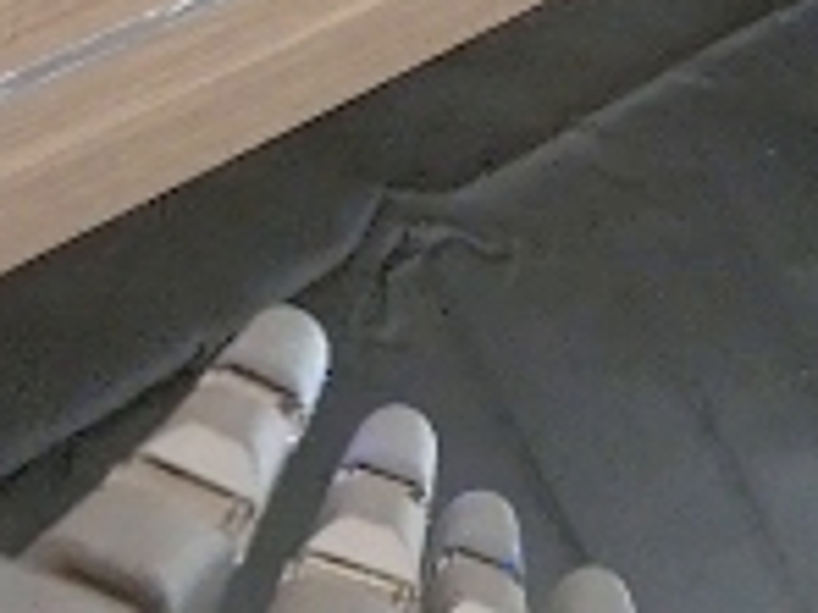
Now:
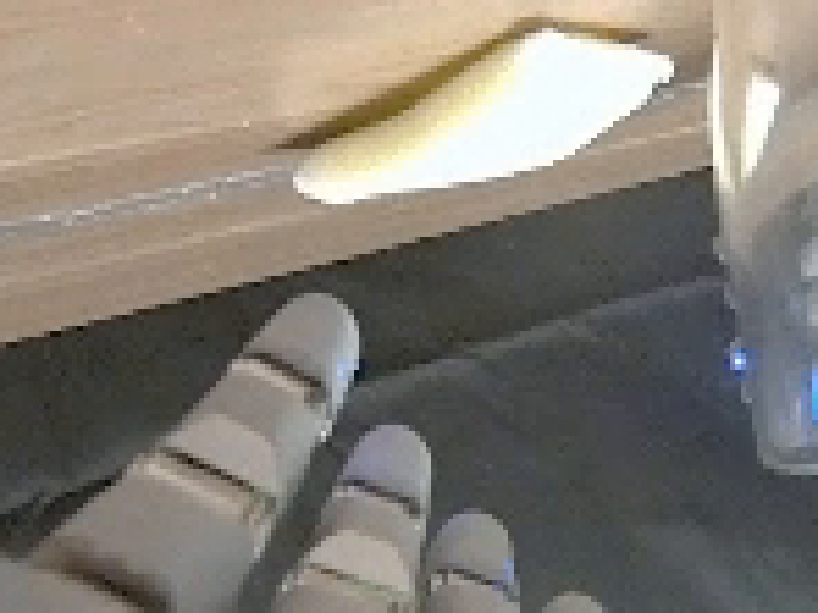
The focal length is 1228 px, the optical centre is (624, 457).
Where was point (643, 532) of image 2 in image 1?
[794, 272]
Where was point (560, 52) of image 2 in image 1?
out of view
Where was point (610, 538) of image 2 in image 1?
[761, 283]
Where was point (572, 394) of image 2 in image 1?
[697, 142]
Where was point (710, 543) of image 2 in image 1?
out of view
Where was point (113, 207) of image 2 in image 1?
out of view
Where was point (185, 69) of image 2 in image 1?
out of view
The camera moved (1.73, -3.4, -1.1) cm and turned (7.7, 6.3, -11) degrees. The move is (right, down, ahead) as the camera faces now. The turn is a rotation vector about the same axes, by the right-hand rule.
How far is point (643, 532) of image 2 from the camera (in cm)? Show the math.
In image 1: (794, 272)
Lens distortion: small, but non-square pixels can throw off triangulation
Estimated depth ≈ 76.0 cm
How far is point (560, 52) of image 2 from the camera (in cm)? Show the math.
In image 1: out of view, so can't triangulate
Estimated depth ≈ 35.4 cm
